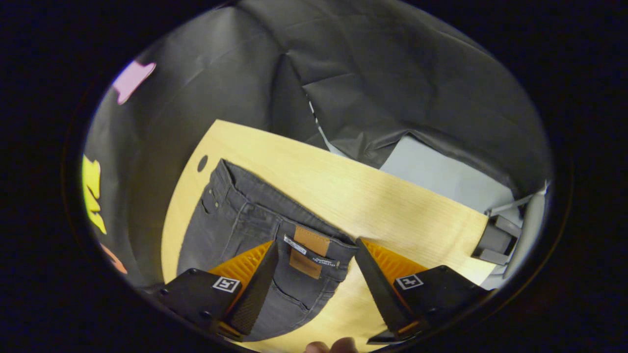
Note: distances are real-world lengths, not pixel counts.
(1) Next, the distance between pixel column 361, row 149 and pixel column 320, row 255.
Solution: 93.2 cm.
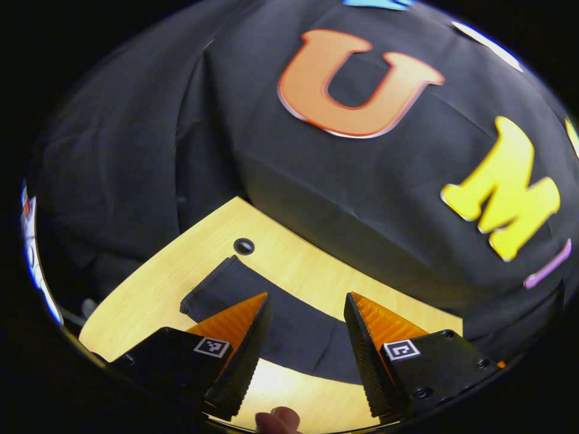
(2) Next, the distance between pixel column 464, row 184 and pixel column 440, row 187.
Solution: 5.3 cm.
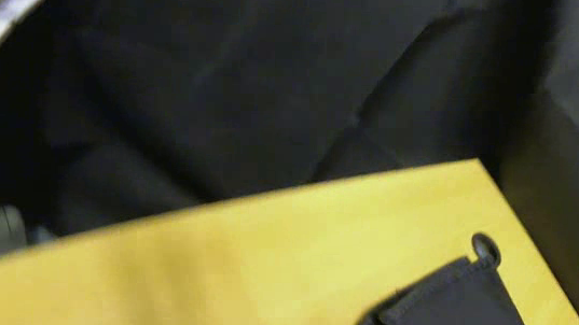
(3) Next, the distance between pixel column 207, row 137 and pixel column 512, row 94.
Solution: 55.0 cm.
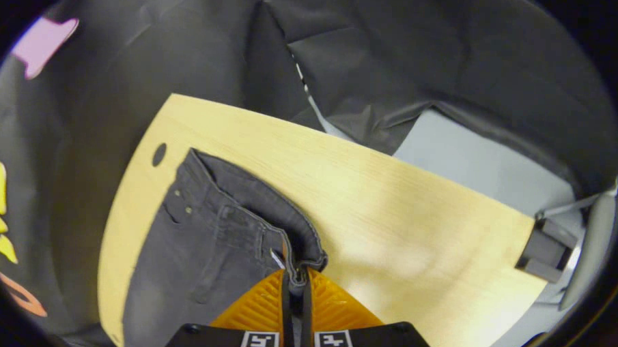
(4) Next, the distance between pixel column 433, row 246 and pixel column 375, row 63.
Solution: 78.1 cm.
